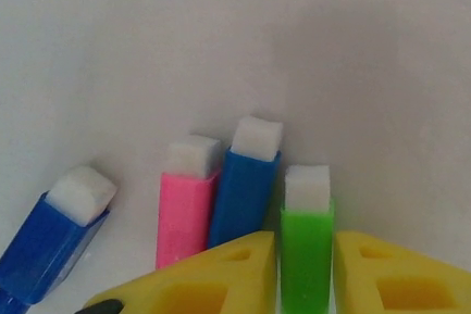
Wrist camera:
To place the green pen cap near (307, 258) at the pink cap near (187, 213), the robot would have to move it horizontally to the left in the image.
The green pen cap near (307, 258) is the target; the vertical direction the blue cap near (243, 192) needs to travel in the image is down.
Direction to move the gripper sideways, away from the blue cap near (243, 192): right.
The vertical direction in the image that takes the gripper toward the pink cap near (187, 213) is up.
